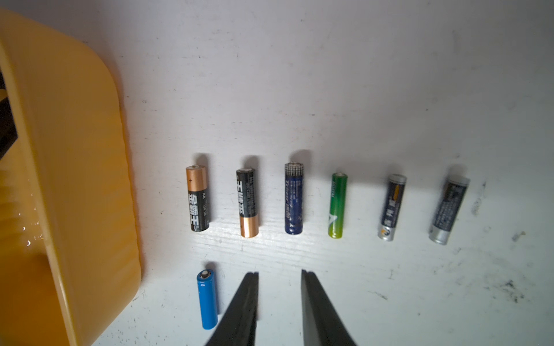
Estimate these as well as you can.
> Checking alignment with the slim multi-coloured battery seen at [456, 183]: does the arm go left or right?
right
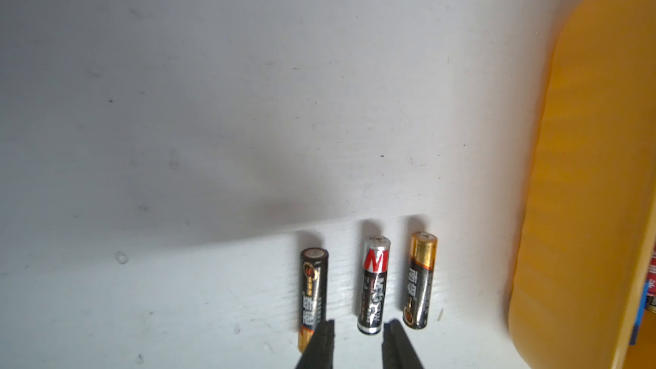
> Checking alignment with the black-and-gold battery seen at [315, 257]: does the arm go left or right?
left
